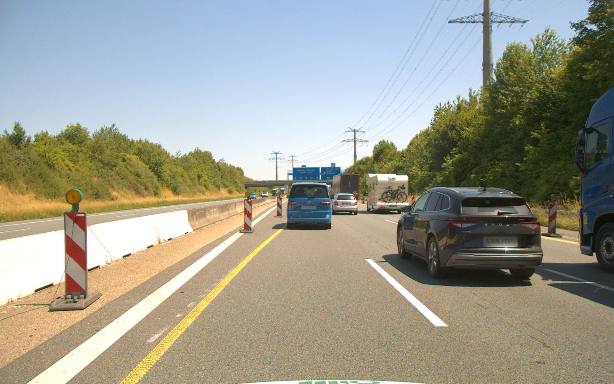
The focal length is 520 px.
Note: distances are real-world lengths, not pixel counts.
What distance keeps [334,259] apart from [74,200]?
5270 cm

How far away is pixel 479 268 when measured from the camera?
8527 mm

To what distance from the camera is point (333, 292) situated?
25.6 feet

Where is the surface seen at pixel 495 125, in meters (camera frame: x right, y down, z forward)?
(17.21, -5.70, 48.45)

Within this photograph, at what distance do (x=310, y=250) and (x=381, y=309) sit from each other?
6.84 m

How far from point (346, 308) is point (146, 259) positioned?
6.28m

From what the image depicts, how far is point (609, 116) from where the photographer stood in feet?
34.6

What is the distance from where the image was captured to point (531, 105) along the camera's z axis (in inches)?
1628

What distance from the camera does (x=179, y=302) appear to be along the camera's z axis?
7.17 meters

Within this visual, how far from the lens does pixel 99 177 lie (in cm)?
7553

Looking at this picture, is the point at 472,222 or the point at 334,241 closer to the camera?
the point at 472,222

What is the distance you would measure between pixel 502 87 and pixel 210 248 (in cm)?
4303

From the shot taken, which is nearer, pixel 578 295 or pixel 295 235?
pixel 578 295

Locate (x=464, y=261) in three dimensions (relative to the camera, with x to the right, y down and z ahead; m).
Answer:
(2.48, 1.13, 8.41)

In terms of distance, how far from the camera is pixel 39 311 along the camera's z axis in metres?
6.65

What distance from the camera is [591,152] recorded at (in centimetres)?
1066

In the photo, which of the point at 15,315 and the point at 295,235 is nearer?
the point at 15,315

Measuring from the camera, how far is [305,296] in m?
7.51

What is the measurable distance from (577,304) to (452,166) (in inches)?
1823

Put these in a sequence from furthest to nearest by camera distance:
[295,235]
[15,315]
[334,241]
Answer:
[295,235]
[334,241]
[15,315]

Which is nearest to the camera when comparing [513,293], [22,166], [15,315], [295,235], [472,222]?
[15,315]

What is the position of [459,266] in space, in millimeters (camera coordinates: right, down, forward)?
(2419, 1211, 8503)

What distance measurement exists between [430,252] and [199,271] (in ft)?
14.4
